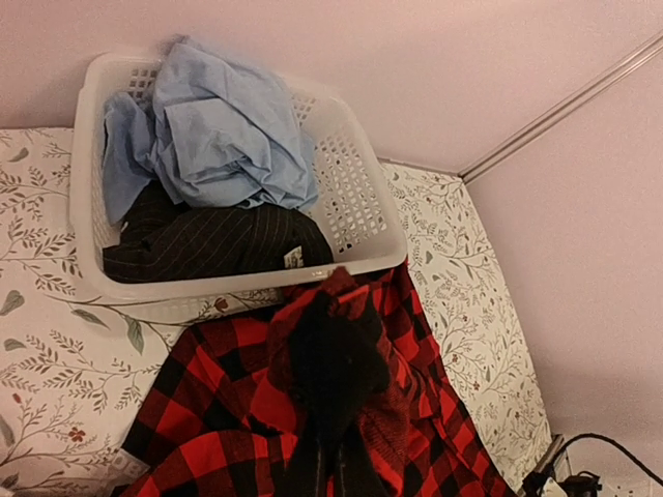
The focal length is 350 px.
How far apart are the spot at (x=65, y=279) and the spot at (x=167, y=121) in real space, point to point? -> approx. 18.1 centimetres
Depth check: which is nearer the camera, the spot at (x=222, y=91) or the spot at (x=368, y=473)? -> the spot at (x=368, y=473)
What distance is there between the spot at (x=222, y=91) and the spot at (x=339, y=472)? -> approx. 33.9 centimetres
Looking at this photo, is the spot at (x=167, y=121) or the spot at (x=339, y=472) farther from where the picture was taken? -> the spot at (x=167, y=121)
